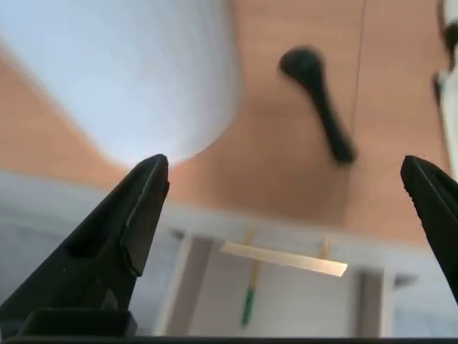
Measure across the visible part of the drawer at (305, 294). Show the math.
Physical span ≈ 34.3 cm
Edges: (170, 285), (391, 300)
Span in the image = sqrt((391 - 170)^2 + (300 - 285)^2) = 222 px
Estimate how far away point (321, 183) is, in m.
0.265
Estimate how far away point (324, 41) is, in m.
0.339
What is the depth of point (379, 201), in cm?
25.6
